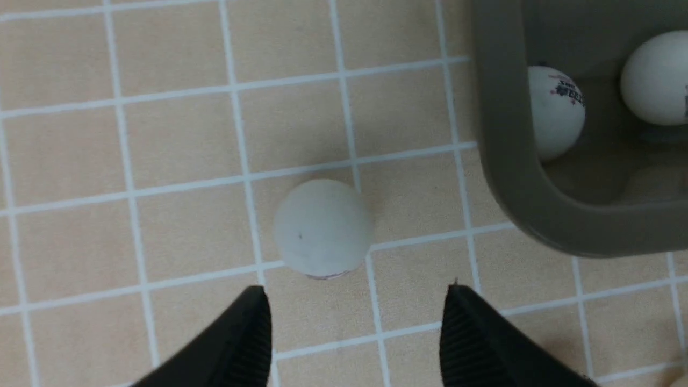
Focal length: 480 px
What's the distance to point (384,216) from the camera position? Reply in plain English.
It's about 9 in away.

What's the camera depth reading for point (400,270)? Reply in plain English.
Depth: 9 in.

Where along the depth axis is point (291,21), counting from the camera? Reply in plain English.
8 in.

